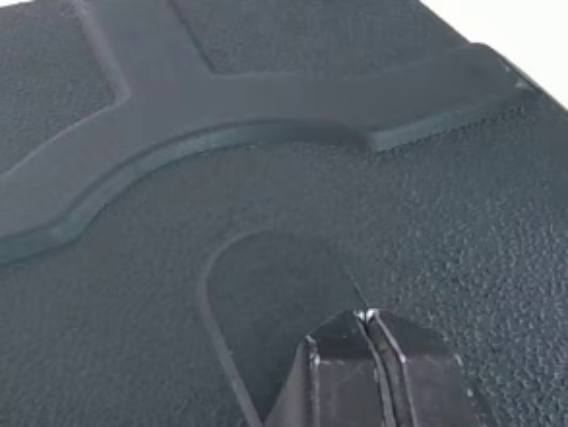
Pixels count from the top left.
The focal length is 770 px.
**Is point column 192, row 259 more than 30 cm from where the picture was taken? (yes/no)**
No

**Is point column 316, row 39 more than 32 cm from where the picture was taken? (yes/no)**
No

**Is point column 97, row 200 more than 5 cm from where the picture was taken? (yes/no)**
Yes

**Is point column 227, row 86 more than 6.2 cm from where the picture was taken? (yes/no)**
Yes

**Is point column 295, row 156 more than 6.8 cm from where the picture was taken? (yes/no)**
Yes

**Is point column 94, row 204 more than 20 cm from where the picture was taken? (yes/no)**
No

